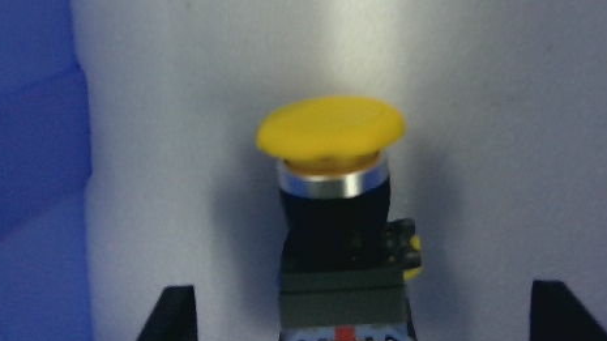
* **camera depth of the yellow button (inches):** 5.9
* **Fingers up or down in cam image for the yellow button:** up
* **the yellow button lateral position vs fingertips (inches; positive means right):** -0.4
